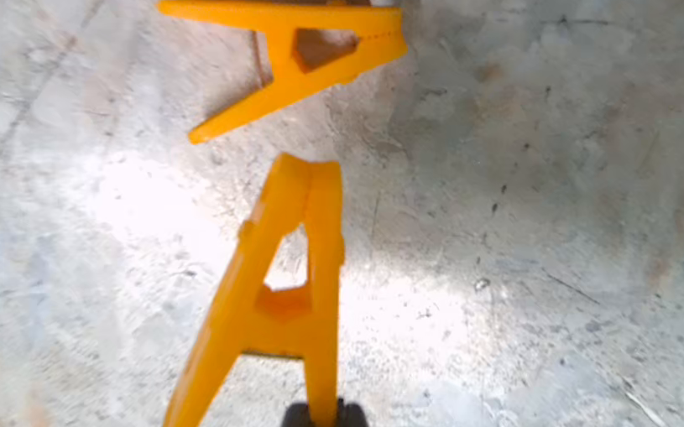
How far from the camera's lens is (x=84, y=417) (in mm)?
154

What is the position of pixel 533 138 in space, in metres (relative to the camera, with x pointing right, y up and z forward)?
(0.040, 0.015, 0.121)

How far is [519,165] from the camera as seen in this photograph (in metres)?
0.123

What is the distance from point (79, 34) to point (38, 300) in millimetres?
65

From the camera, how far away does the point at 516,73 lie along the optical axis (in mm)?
116

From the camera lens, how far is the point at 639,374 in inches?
5.51

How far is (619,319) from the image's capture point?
135 mm

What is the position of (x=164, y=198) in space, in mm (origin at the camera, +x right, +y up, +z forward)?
(-41, 4, 130)

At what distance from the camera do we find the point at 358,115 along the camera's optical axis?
120 millimetres

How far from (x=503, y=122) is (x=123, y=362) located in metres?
0.107

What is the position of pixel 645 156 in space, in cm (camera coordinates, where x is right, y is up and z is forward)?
(6.2, 1.2, 12.1)

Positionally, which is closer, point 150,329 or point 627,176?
point 627,176

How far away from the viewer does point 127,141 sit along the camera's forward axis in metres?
0.125

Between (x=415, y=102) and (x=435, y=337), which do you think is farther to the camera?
(x=435, y=337)

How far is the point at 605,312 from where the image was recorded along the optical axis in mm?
135

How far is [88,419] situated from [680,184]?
0.151 meters

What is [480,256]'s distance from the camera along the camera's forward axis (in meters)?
0.131

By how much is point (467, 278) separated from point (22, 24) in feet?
0.369

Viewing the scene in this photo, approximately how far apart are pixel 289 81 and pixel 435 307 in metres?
0.059

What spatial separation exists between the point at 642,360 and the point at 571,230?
3.4 centimetres

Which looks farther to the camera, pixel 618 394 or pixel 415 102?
pixel 618 394
